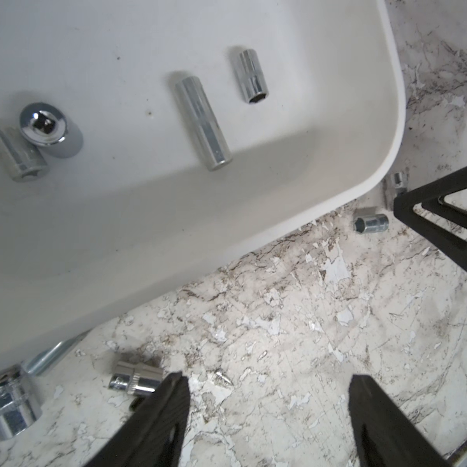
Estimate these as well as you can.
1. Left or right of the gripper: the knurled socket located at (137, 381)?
left
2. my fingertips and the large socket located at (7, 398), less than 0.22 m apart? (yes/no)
Yes
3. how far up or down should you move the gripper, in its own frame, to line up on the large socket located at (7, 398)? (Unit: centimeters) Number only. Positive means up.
-3.1
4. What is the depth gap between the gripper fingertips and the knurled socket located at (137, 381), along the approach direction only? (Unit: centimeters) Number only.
3.4
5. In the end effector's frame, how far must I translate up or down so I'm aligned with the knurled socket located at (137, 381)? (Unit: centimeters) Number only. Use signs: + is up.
-4.4
